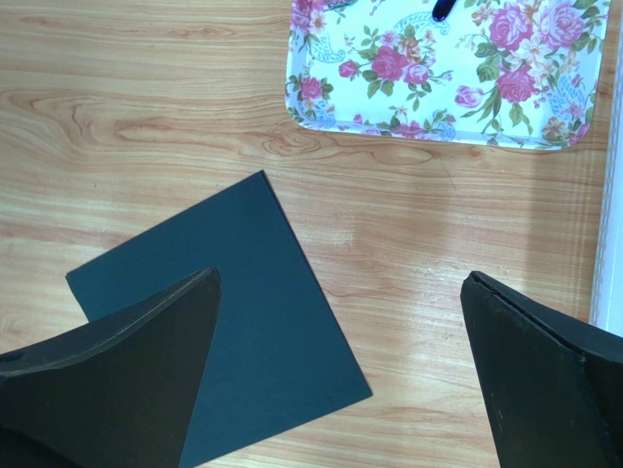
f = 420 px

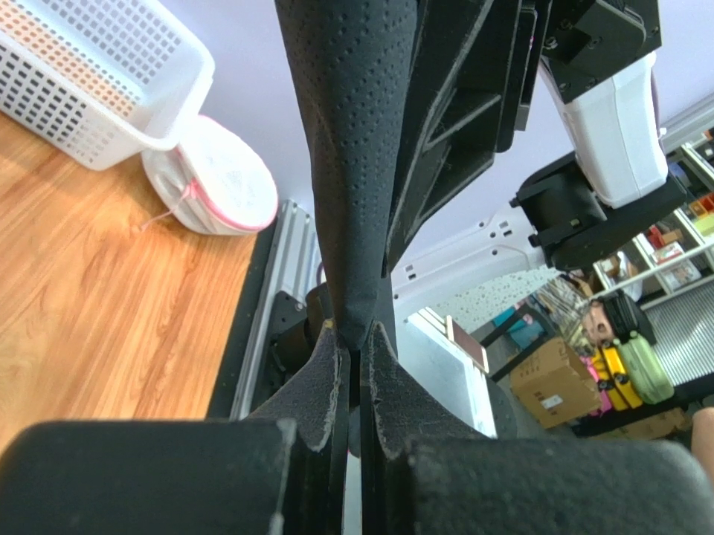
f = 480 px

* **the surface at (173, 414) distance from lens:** 0.46m
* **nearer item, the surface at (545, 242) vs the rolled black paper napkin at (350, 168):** the rolled black paper napkin at (350, 168)
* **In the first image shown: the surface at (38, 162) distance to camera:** 0.38m
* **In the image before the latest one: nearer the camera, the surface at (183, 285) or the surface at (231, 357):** the surface at (183, 285)
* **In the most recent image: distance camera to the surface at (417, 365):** 0.87m
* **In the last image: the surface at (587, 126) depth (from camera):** 0.33m
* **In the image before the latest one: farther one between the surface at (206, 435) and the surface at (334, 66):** the surface at (206, 435)
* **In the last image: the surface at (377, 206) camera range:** 0.10m
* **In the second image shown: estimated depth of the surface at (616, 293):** 4.15m
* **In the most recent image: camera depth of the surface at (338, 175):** 0.09m
